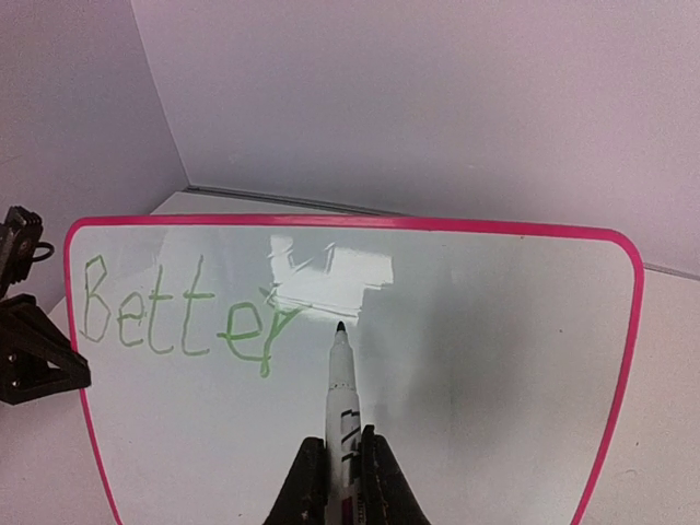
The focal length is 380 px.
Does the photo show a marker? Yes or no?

Yes.

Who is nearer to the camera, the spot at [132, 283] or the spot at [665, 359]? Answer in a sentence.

Of the spot at [132, 283] and the spot at [665, 359], the lower depth value goes to the spot at [132, 283].

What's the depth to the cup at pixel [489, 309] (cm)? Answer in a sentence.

I don't see the cup anywhere in the frame.

